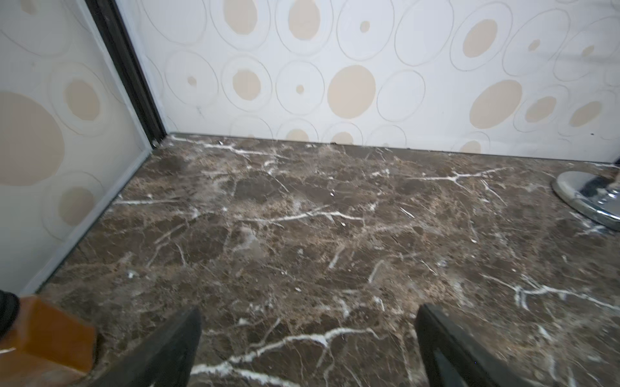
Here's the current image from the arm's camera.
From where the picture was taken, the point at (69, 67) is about 32.5 cm away.
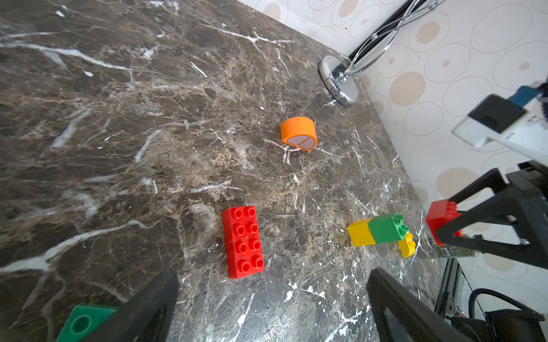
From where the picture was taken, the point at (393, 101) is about 70.0 cm away.
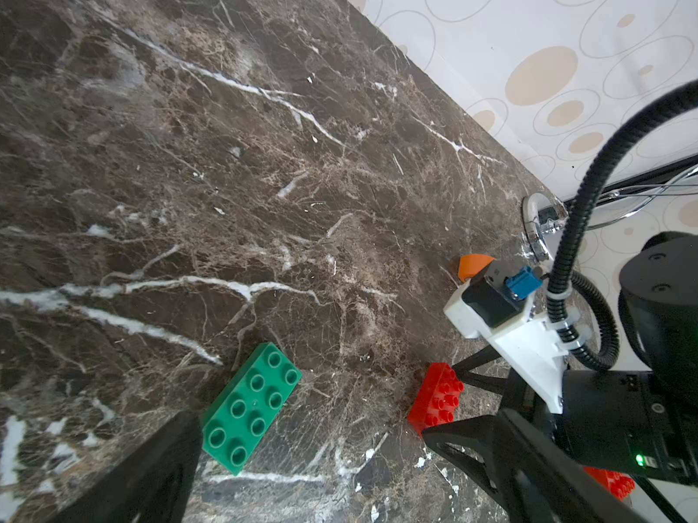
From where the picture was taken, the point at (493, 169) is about 53.2 cm away.
